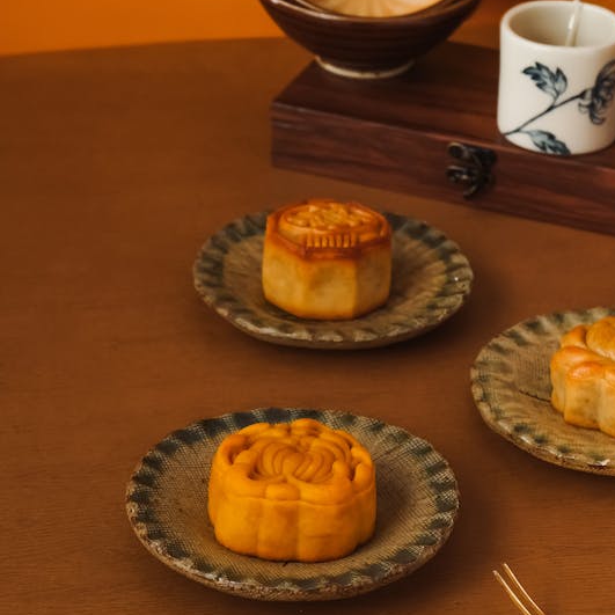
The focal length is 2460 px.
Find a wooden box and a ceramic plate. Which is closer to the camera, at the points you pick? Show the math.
Wooden box: at (498, 171), depth ≈ 118.7 cm
Ceramic plate: at (264, 578), depth ≈ 90.4 cm
Depths: 90.4 < 118.7
Answer: ceramic plate
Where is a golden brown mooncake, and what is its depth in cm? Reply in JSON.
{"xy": [292, 491], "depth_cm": 90.9}
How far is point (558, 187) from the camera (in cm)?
117.5
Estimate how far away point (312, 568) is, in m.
0.913
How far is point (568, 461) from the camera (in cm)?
96.9
